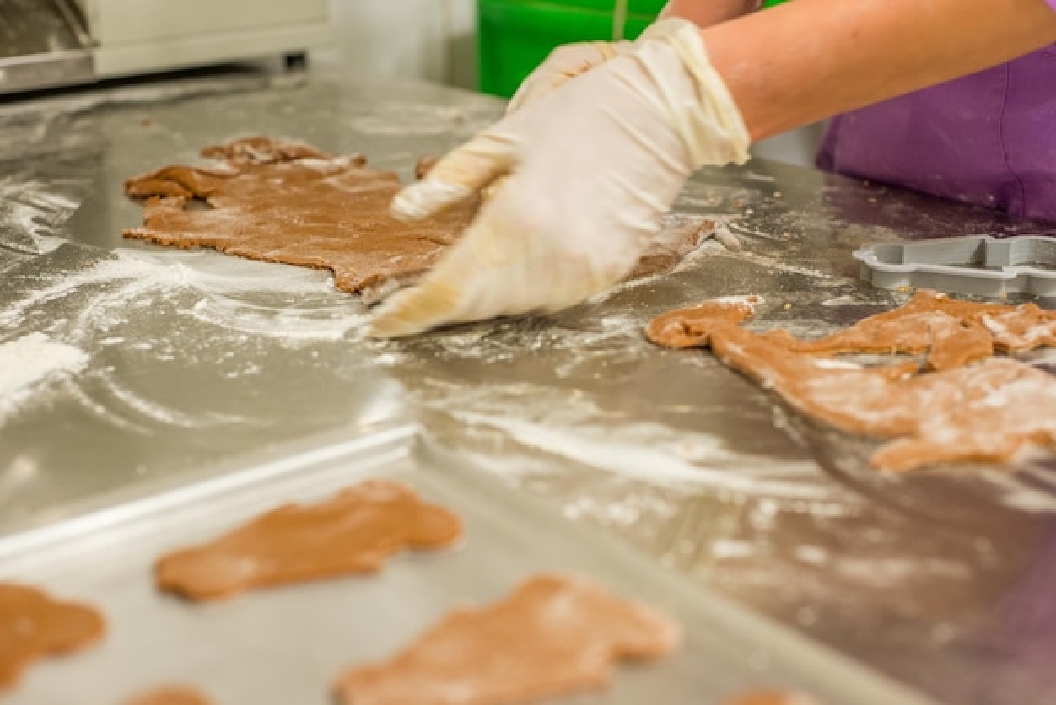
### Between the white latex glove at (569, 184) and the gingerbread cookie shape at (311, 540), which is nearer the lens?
gingerbread cookie shape

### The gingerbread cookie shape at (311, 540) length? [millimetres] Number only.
112

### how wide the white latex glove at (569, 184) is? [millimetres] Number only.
89

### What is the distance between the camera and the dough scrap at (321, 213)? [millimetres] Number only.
1077

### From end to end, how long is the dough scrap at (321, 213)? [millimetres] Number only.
334

